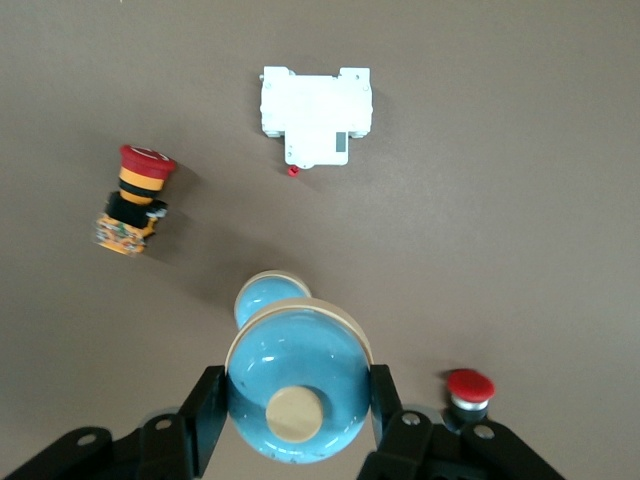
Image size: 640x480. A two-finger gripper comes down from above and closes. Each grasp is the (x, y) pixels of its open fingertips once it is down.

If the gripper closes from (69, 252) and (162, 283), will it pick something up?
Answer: No

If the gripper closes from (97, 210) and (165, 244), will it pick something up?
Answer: Yes

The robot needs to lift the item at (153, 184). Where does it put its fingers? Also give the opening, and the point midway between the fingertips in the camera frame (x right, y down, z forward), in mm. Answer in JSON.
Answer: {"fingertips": [[106, 186], [180, 216]], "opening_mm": 61, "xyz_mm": [-139, -31, 300]}

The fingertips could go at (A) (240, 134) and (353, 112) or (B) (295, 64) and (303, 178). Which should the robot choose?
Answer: B

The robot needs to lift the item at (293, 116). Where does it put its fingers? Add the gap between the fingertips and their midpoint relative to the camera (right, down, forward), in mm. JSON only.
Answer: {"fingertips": [[256, 122], [374, 124]], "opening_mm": 90, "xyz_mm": [-5, -90, 295]}

